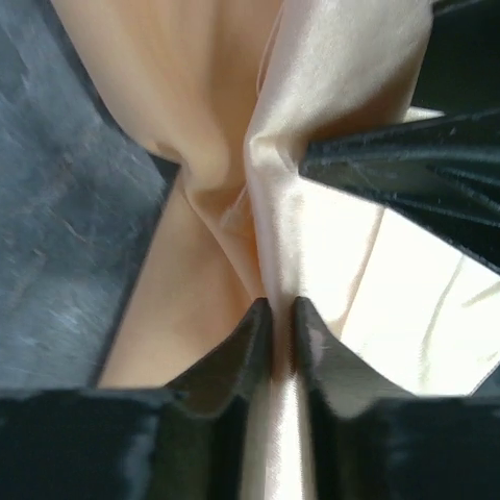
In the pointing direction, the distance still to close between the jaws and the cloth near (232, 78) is 6 centimeters.
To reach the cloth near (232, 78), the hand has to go left.
